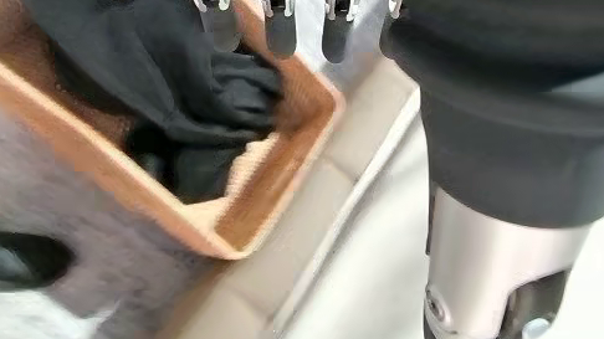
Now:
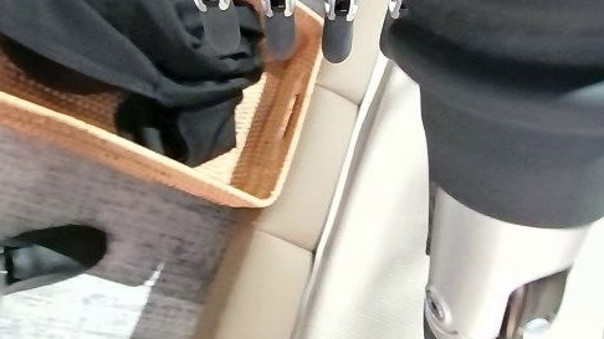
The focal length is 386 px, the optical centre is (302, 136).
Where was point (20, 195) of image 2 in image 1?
[9, 195]
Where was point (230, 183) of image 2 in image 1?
[211, 228]
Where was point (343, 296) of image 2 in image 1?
out of view
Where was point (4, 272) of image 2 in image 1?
out of view
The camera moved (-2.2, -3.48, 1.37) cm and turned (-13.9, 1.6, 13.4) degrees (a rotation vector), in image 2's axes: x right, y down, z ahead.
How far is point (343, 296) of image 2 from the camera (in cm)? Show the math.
Same point in image 1: out of view, so can't triangulate
Estimated depth ≈ 40.1 cm
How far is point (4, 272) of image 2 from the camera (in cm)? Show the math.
Same point in image 1: out of view, so can't triangulate
Estimated depth ≈ 44.9 cm
